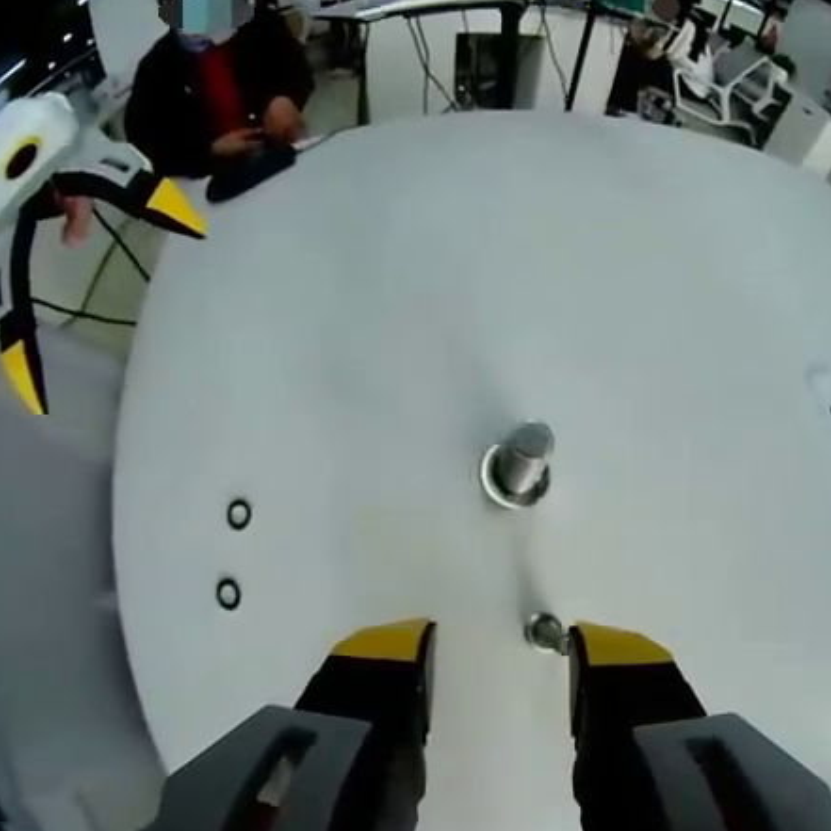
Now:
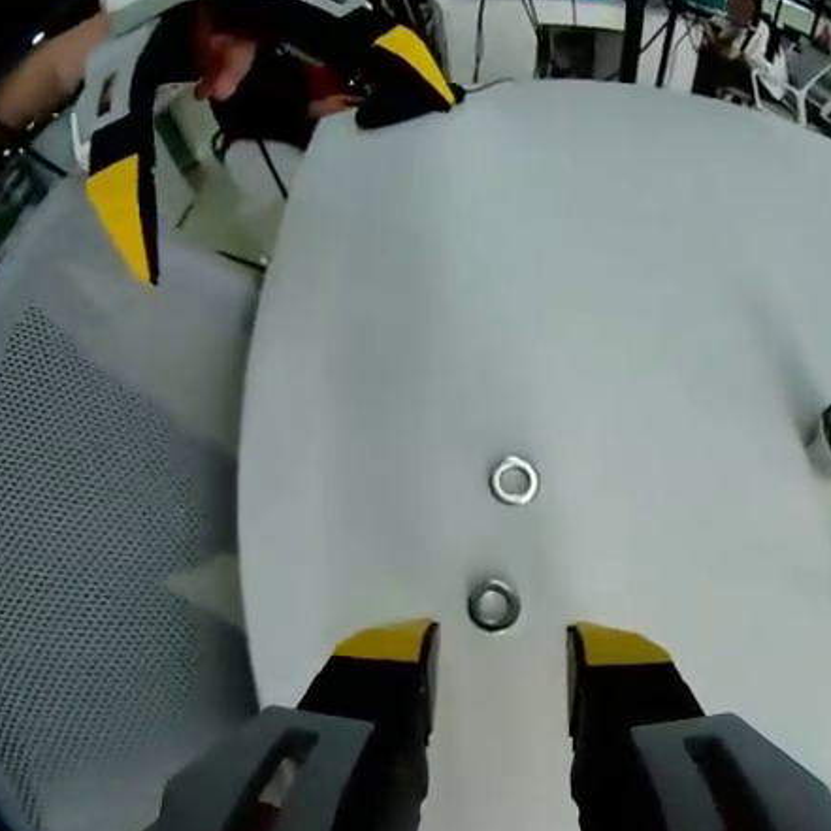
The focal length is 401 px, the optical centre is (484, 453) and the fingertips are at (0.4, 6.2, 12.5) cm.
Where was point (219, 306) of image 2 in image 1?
[91, 383]
